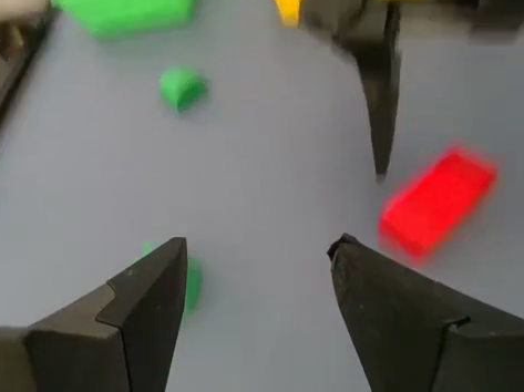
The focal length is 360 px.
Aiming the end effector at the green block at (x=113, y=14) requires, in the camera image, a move up.
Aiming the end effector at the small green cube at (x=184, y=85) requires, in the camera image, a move up.
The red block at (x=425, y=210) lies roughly 123 millimeters from the fingertips.
